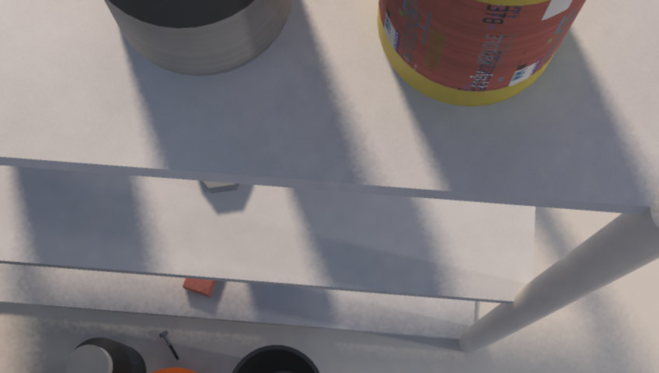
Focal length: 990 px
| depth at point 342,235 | 0.558 m |
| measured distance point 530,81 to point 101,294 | 0.558 m |
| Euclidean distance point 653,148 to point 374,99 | 0.090 m |
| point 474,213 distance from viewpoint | 0.560 m |
